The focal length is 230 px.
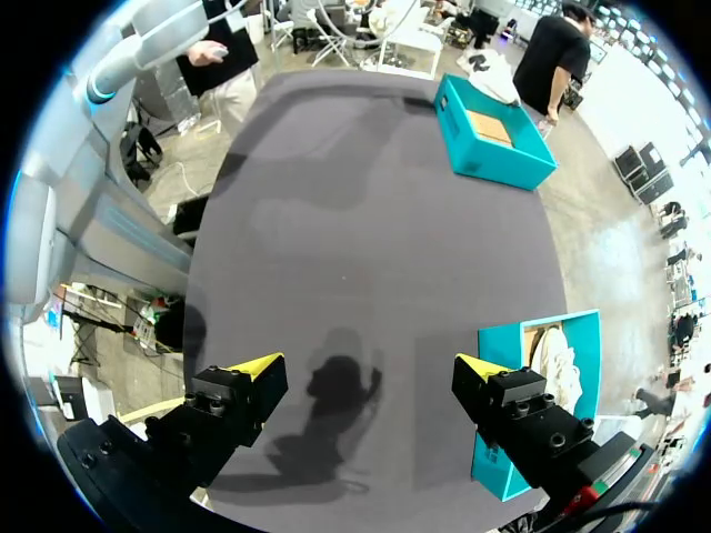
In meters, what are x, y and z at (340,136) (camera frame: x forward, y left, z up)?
(0.564, 0.084, 0.378)

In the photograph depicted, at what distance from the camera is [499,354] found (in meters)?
0.371

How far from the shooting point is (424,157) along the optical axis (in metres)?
0.570

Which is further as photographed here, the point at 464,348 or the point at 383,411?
the point at 464,348

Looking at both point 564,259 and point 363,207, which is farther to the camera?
point 564,259

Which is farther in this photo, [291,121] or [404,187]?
[291,121]

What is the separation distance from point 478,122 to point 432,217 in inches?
19.64

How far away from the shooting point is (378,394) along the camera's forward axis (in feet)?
1.314

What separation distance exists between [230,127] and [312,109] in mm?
565

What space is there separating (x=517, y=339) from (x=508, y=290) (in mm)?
196

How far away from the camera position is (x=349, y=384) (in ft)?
1.315

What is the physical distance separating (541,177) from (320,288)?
68.6 cm

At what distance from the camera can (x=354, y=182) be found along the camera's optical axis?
0.522 meters

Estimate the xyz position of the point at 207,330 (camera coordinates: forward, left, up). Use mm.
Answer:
(393, 343, -121)

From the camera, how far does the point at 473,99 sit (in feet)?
2.029

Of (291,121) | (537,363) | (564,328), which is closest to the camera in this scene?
(537,363)

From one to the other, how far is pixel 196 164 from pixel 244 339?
182.8 centimetres

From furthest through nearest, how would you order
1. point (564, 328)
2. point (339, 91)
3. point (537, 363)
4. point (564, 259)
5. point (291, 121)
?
point (564, 259)
point (339, 91)
point (291, 121)
point (564, 328)
point (537, 363)

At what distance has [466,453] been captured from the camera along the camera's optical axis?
0.372 m

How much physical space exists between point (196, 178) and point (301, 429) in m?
1.868

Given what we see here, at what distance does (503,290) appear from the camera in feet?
1.595

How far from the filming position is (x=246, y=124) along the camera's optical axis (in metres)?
0.558

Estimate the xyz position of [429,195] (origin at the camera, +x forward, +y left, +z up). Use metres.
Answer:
(0.533, -0.141, 0.186)
